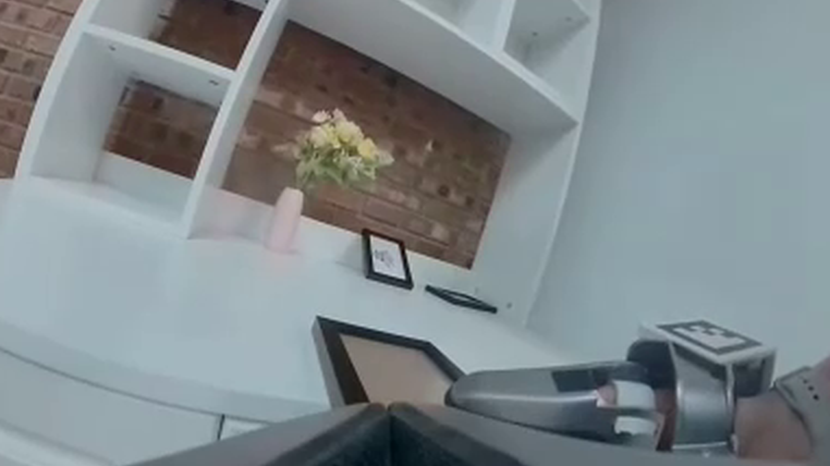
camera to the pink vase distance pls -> 59.4 cm
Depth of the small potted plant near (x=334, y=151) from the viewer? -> 60.1 cm
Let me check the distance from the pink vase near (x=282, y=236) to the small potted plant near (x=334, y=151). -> 18.6 cm
